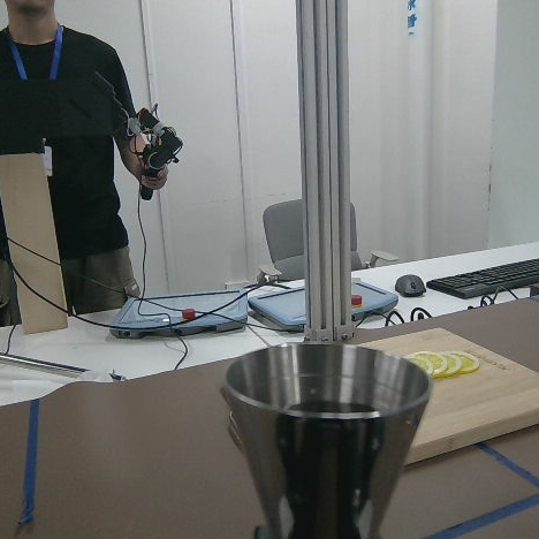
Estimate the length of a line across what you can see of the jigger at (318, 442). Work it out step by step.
Real size ≈ 7.9 cm
Endpoints: (240, 442), (410, 442)
Apparent size = 410 - 240 = 170 px
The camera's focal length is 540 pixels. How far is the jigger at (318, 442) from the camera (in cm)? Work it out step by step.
Distance from the camera = focal length * real size / apparent size = 540 * 7.9 / 170 = 25.1 cm
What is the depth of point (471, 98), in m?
2.469
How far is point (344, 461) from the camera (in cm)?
22.8
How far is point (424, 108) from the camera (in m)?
2.633
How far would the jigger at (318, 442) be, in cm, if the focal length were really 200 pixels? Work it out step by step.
Distance from the camera = focal length * real size / apparent size = 200 * 7.9 / 170 = 9.3 cm
